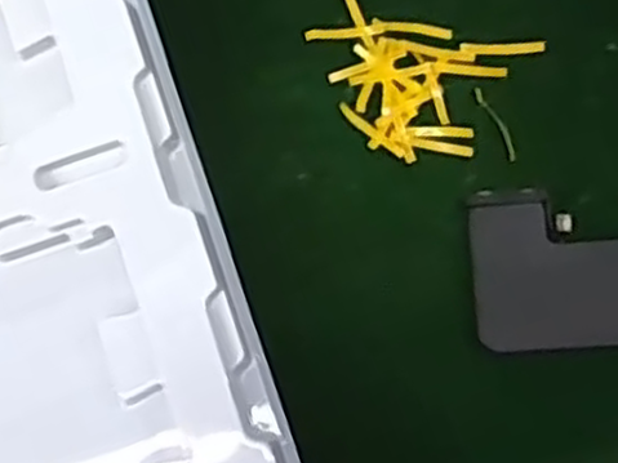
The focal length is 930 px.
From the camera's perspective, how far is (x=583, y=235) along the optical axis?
0.321 metres

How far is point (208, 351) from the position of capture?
278mm

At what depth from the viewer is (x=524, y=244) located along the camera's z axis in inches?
12.61

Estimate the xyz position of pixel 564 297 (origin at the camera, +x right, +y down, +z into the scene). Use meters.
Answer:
(0.087, 0.022, 0.315)

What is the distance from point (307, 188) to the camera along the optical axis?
1.093 ft

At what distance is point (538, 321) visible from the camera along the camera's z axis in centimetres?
31.2

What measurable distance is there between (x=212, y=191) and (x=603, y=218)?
0.455 feet

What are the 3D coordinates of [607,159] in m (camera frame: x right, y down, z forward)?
(0.106, -0.026, 0.328)

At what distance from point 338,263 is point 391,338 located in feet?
0.105

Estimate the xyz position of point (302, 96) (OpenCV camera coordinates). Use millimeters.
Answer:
(-2, -50, 339)

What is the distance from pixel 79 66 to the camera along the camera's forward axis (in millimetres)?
298

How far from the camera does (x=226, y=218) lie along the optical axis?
33.3cm

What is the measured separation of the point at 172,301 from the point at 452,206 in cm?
10.6

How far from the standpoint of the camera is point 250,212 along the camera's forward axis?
333 millimetres

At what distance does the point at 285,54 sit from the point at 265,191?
52mm

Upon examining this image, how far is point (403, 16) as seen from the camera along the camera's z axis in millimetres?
341

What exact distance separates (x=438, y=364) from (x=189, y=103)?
0.130 m

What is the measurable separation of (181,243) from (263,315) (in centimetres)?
5.4
